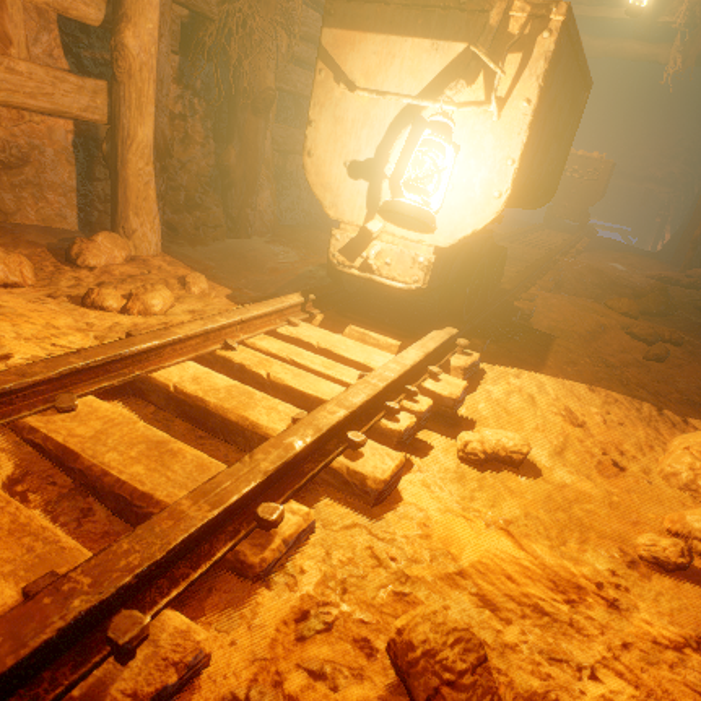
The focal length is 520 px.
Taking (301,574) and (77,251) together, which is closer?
(301,574)

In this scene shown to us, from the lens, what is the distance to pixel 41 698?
0.73 metres

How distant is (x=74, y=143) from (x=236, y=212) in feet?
4.21

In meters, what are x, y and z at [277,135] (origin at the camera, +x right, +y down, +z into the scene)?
(-0.71, -2.05, 4.99)

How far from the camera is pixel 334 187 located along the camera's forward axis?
2.46 metres

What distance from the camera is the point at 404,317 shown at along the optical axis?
2.99 metres

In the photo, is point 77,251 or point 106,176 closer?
point 77,251

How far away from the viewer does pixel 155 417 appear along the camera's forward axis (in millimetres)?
1706

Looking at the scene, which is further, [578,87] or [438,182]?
[578,87]

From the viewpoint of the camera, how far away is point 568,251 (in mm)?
7387

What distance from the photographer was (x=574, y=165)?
9.96 metres

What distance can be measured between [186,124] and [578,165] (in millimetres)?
8191

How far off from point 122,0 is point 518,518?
11.3ft

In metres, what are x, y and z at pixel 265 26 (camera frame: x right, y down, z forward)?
(-0.64, -2.44, 3.95)

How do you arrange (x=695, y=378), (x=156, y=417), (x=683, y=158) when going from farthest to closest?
(x=683, y=158)
(x=695, y=378)
(x=156, y=417)

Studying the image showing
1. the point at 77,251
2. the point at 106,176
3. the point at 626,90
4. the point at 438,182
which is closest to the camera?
the point at 438,182

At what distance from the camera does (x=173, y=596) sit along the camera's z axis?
0.93m

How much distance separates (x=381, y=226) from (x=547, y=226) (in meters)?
9.42

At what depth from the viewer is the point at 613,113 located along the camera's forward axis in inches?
635

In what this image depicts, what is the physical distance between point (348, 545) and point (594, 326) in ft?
11.4

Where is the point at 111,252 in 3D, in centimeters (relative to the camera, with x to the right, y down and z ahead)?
(-152, -62, 328)

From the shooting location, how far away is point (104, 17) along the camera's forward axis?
3.12 meters

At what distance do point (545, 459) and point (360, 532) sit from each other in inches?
41.9
